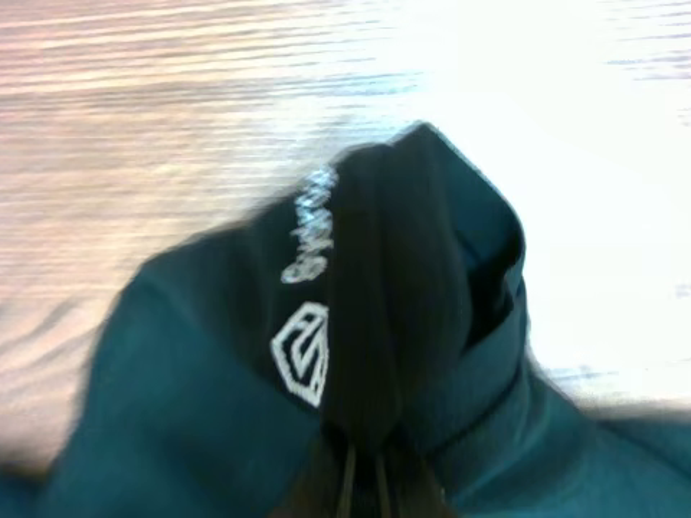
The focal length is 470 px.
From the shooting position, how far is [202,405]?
8.14 inches

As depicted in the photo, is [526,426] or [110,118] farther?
[110,118]

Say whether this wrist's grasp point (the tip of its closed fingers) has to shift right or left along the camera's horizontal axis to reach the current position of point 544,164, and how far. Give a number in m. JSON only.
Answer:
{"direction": "right", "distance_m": 0.079}

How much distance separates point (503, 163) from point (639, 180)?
57 millimetres

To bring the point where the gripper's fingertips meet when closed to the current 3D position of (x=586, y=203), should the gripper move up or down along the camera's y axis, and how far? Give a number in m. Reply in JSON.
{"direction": "up", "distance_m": 0.057}

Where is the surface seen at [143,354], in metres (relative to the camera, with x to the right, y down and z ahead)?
(-0.088, 0.042, 0.208)

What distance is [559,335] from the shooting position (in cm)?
19.5

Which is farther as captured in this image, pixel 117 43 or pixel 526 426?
pixel 117 43

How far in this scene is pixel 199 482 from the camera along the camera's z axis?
0.20m

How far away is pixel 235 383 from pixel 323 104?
125mm

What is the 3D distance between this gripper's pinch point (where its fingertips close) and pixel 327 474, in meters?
0.03

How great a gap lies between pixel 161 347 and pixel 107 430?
0.147 feet

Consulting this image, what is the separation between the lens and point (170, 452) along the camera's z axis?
0.681 feet

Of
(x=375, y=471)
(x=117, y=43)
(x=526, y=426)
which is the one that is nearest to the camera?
(x=375, y=471)

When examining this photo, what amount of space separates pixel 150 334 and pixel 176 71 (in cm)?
11.4

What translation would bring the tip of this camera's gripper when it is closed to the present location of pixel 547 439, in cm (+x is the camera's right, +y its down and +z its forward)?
(7.9, 4.0, 9.1)

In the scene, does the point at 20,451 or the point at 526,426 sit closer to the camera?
the point at 526,426

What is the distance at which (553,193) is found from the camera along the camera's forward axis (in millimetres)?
191

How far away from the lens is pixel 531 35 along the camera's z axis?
0.617 feet

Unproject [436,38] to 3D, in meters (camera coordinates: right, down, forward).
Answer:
(0.038, -0.092, 0.192)

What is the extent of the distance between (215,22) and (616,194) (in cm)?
18.4

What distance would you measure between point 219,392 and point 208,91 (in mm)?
130

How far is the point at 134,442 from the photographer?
0.21 m

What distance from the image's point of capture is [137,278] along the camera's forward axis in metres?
0.21

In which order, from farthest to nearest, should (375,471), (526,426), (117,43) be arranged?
(117,43) > (526,426) > (375,471)

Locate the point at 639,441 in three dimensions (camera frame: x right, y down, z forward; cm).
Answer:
(12.6, 7.8, 19.3)

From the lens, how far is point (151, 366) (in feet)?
0.68
